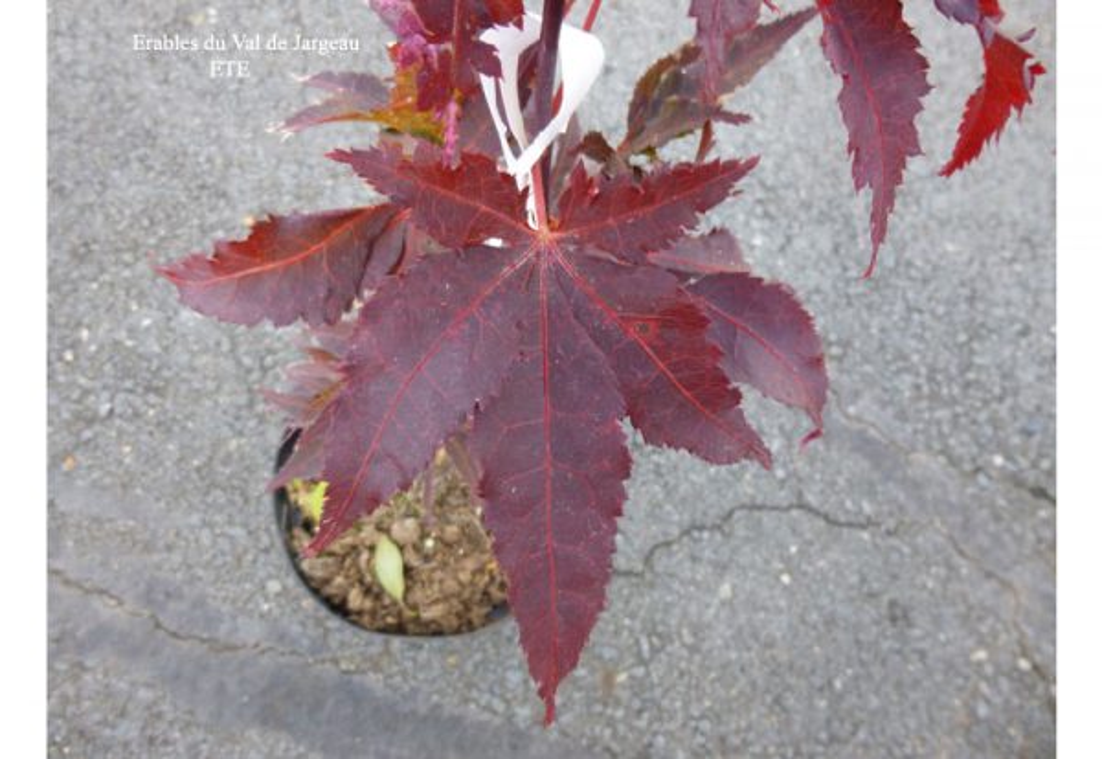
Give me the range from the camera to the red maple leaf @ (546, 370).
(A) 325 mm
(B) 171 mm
A

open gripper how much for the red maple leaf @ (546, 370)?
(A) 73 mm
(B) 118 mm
B

